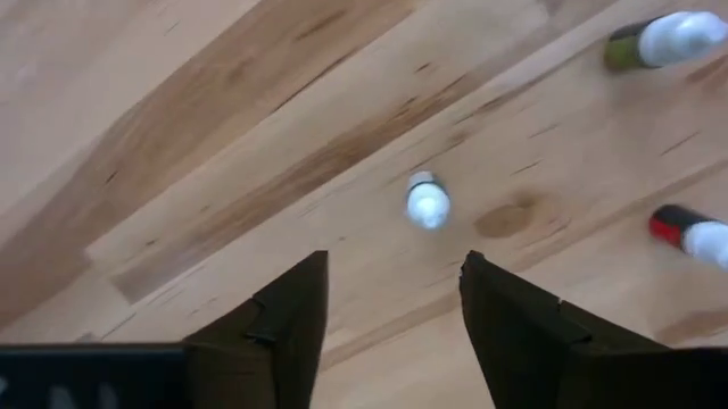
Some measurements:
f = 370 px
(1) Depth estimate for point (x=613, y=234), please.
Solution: 18.9cm
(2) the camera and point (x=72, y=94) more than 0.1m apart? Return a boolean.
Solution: true
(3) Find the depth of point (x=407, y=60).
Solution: 17.3cm
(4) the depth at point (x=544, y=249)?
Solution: 19.5cm
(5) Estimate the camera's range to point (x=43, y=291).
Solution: 23.1cm
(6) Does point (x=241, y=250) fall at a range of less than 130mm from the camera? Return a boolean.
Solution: false
